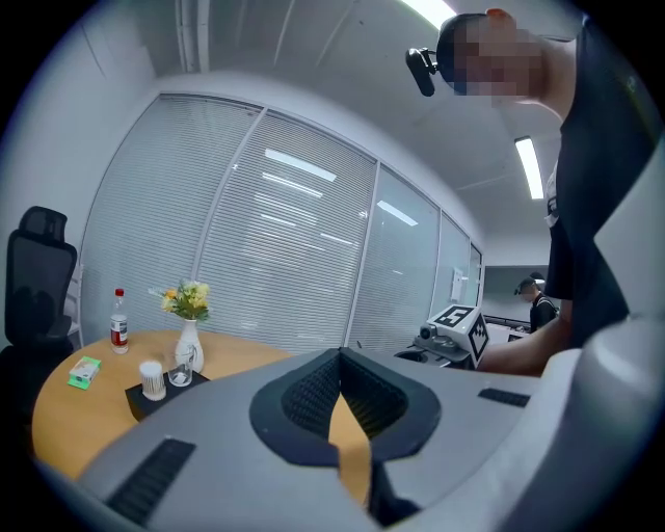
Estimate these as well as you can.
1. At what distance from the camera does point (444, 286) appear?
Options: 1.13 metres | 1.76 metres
1.76 metres
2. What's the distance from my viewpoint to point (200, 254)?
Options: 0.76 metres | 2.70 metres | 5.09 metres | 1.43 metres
0.76 metres
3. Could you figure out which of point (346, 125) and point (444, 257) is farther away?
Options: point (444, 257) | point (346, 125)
point (444, 257)
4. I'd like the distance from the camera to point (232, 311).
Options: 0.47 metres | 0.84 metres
0.84 metres
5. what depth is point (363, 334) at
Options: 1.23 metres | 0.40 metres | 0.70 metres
1.23 metres
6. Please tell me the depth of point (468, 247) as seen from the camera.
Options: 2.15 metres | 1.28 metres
2.15 metres
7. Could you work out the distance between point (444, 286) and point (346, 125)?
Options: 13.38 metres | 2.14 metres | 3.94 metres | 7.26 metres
2.14 metres
